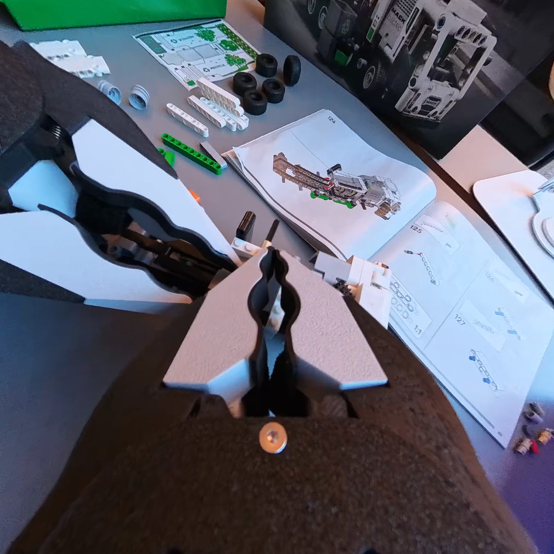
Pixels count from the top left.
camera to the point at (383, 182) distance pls Estimated at 10.5 inches.
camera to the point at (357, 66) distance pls Estimated at 12.8 inches.
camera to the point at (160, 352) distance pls Estimated at 2.9 inches.
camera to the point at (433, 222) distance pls Estimated at 10.4 inches.
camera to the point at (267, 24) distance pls Estimated at 14.5 inches.
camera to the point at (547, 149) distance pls Estimated at 34.6 inches.
